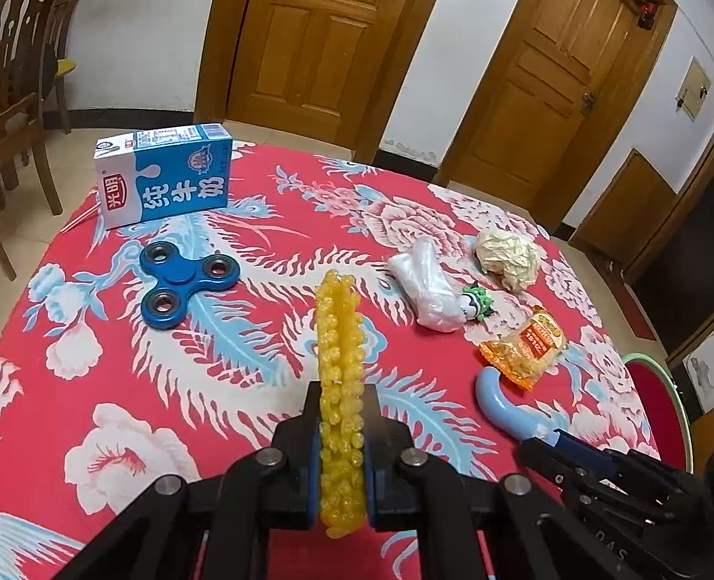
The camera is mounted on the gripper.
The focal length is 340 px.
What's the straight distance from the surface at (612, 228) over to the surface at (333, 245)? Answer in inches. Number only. 100.1
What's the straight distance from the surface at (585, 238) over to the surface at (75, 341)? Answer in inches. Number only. 104.3
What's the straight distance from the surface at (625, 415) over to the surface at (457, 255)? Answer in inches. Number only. 9.6
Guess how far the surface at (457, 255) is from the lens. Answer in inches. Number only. 12.4
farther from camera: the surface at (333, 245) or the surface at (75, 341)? surface at (333, 245)
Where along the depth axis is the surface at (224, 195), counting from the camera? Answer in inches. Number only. 10.0
